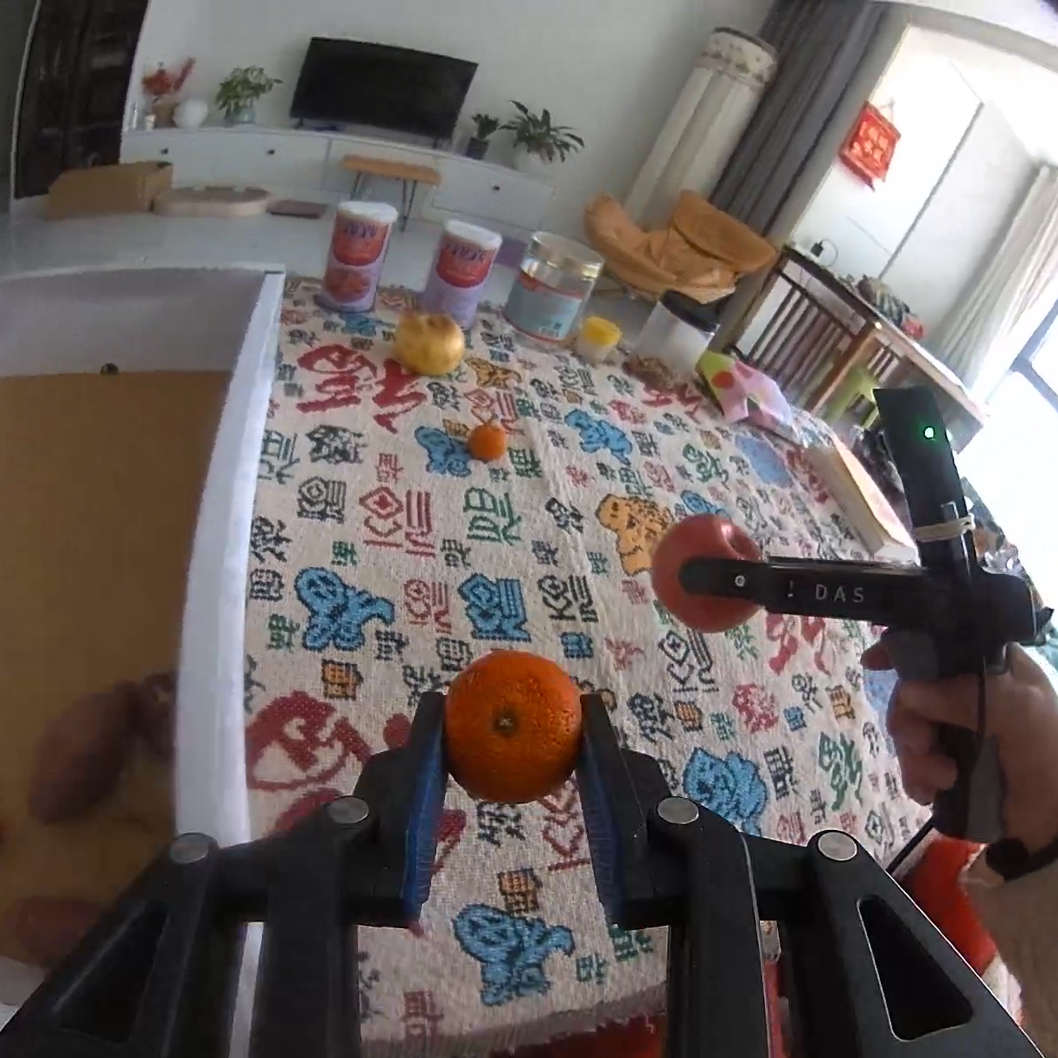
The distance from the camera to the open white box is 197mm.
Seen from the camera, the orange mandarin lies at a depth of 102mm.
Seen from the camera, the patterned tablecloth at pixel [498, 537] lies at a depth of 379mm.
